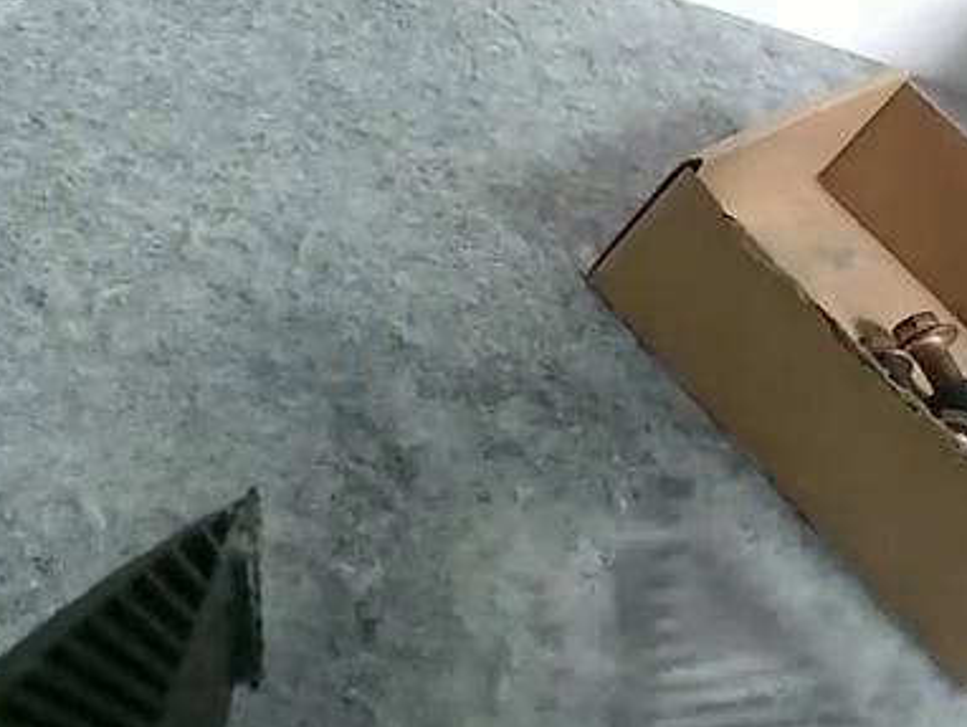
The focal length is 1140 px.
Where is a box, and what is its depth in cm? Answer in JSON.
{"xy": [846, 214], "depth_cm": 42.9}
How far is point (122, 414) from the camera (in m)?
0.243
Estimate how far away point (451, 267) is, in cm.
31.8
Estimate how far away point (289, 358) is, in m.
0.273
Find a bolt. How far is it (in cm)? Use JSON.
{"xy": [925, 333], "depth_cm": 37.1}
